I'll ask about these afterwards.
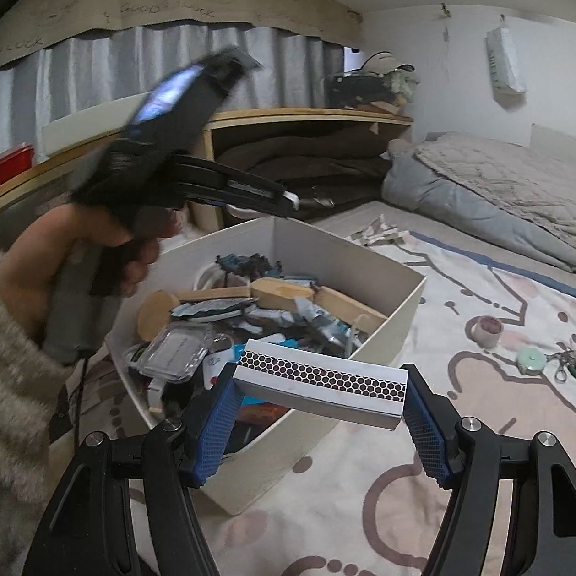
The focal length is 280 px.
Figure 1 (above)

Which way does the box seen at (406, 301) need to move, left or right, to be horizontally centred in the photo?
left
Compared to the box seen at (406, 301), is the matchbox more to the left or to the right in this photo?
left
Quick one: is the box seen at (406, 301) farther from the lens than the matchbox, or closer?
farther
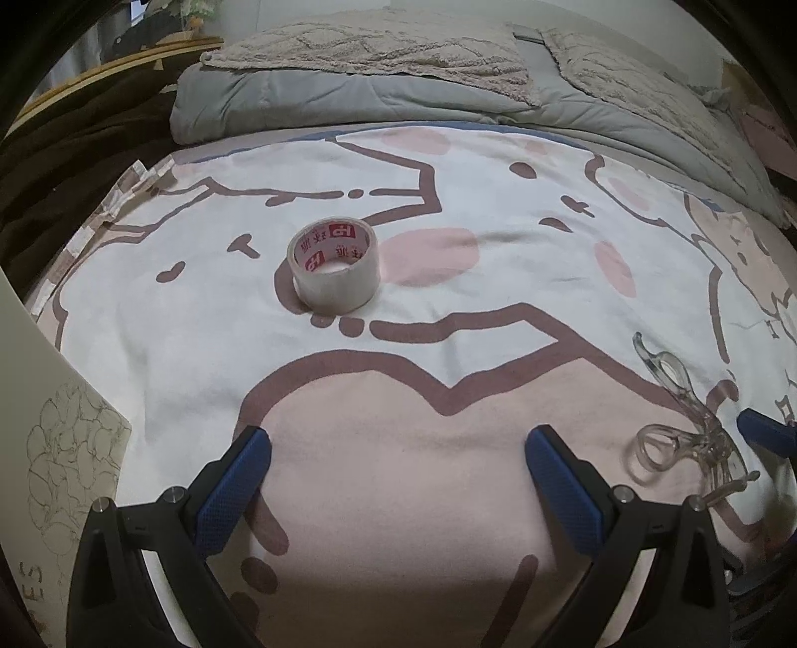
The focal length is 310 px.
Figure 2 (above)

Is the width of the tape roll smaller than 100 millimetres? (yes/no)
Yes
